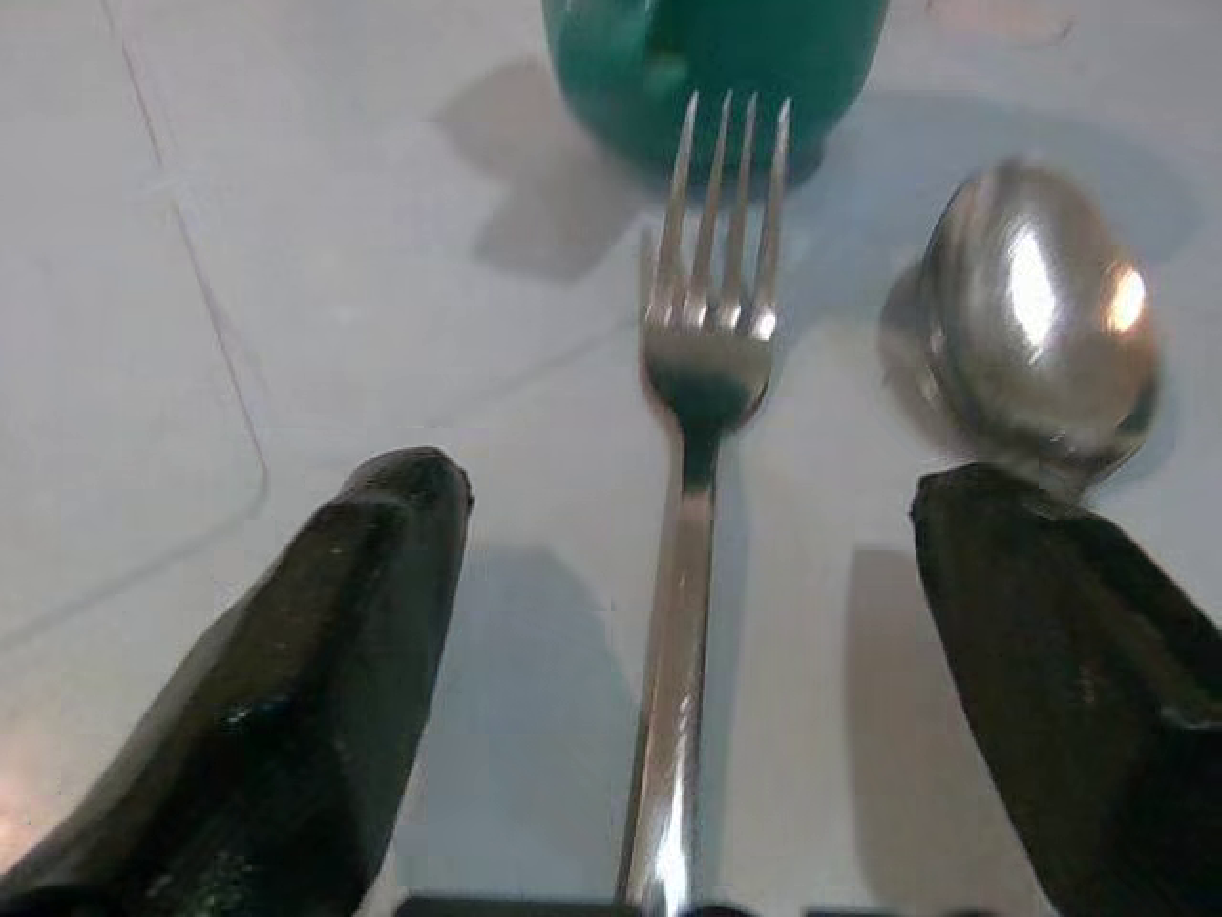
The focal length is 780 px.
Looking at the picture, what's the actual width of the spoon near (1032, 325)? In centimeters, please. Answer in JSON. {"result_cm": 3.8}
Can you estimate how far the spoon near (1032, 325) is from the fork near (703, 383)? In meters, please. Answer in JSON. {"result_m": 0.054}
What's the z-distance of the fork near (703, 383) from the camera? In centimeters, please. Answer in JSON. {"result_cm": 13.6}
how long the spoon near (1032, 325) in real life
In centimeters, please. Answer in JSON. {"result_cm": 5.5}
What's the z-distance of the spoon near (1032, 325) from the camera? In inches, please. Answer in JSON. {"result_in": 4.9}
